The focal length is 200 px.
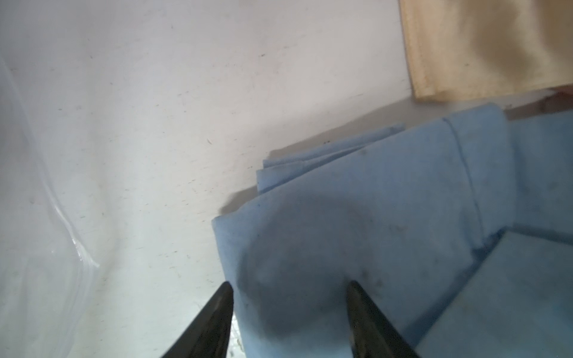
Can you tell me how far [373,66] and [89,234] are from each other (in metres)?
0.20

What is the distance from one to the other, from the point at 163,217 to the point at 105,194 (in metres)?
0.04

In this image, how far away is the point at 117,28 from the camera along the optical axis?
0.14 meters

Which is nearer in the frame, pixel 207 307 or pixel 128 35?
pixel 207 307

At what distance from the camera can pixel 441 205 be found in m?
0.10

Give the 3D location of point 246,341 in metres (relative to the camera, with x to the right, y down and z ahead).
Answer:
(-0.019, 0.074, 0.097)

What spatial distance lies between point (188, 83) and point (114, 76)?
0.05 metres

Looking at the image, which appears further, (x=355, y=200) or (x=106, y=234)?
(x=106, y=234)

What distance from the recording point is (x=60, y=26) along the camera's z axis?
14.2cm

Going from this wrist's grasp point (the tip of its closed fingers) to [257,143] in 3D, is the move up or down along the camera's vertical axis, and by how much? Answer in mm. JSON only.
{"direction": "up", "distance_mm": 70}

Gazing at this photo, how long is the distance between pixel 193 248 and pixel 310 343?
0.269ft

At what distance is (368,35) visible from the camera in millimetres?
115

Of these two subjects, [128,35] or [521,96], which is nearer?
[521,96]

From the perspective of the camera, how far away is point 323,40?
119 mm

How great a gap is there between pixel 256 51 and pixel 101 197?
0.443 feet

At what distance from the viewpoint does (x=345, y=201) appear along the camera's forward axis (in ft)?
0.34

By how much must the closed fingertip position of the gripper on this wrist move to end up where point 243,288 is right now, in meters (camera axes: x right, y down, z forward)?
(-0.021, 0.000, 0.003)

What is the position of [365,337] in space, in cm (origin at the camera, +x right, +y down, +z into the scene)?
(3.0, 5.7, 7.6)

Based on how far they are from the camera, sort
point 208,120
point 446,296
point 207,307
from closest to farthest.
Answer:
point 207,307 < point 446,296 < point 208,120

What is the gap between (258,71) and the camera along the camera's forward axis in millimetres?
123

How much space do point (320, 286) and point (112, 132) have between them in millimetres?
159

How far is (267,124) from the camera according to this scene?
0.12 metres

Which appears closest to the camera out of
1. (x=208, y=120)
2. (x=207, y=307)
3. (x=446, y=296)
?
(x=207, y=307)

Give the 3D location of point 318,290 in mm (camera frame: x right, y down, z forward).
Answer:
(16, 52, 98)

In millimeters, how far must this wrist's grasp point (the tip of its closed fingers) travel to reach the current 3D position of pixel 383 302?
47

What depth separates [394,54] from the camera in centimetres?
11.3

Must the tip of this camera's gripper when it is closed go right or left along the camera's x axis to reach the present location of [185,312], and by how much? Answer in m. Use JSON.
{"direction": "left", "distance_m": 0.063}
